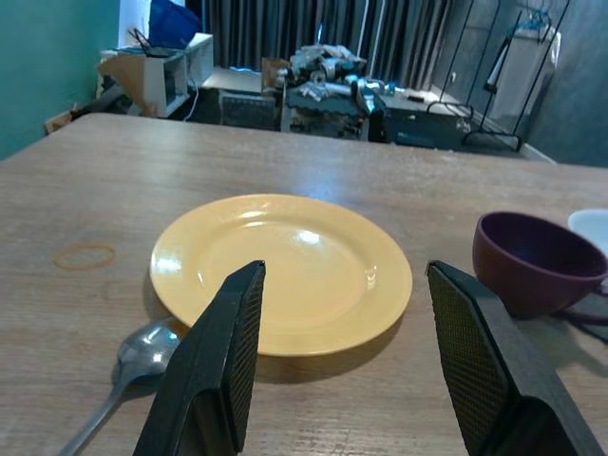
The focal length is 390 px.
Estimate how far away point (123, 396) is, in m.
0.207
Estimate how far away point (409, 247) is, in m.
0.368
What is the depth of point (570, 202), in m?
0.533
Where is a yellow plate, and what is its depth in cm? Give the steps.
Location: (281, 268)
Edges: (150, 275), (412, 275)
Size in pixels = 412 − 150 = 262 px
Real size ≈ 20.1 cm
Depth = focal length × real size / size in pixels = 390 × 20.1 / 262 = 29.9 cm
